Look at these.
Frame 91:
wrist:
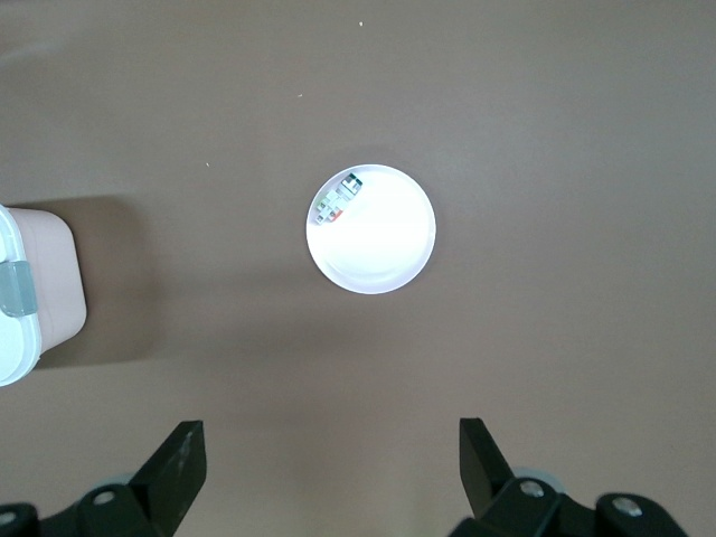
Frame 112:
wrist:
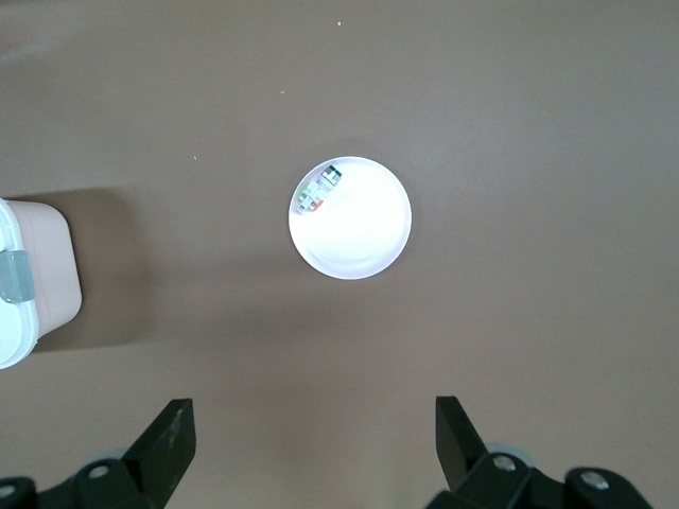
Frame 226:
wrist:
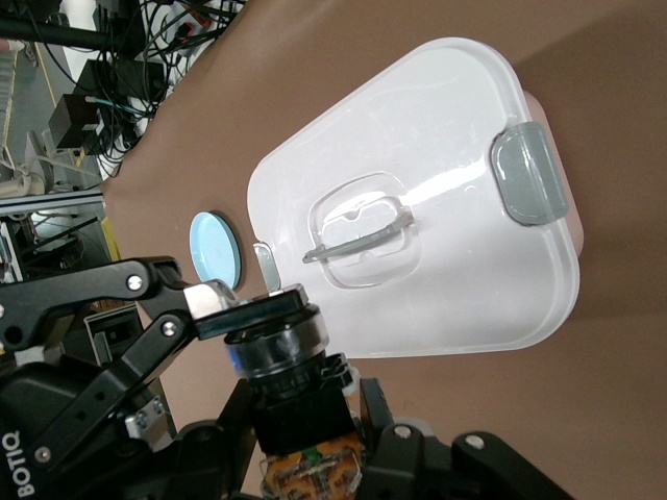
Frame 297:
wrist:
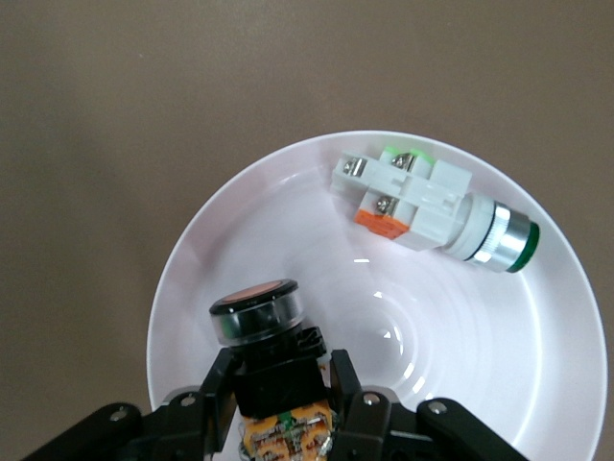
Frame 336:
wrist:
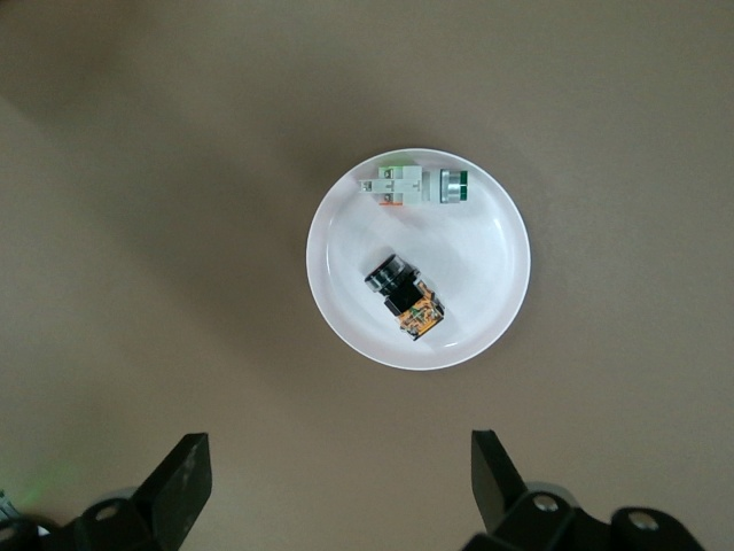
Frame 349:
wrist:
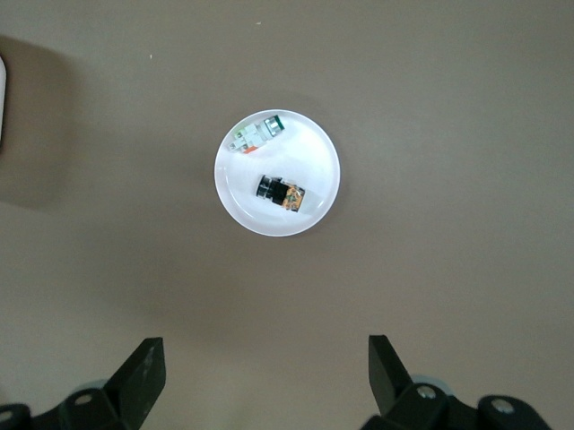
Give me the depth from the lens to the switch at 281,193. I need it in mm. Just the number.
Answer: 504
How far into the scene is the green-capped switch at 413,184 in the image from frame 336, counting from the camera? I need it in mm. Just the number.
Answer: 334
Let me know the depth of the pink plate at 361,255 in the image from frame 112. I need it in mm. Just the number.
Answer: 636
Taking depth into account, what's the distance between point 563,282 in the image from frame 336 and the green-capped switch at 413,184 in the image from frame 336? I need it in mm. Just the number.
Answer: 148
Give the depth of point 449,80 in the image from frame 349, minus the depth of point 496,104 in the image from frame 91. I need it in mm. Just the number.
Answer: -130
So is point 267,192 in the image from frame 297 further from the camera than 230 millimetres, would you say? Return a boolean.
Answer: false
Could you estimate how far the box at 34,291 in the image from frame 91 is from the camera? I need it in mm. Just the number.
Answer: 518
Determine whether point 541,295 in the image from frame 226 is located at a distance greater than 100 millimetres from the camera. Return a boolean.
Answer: true
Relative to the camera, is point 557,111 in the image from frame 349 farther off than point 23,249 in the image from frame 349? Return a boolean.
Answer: false
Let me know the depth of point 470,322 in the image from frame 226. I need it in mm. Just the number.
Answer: 314
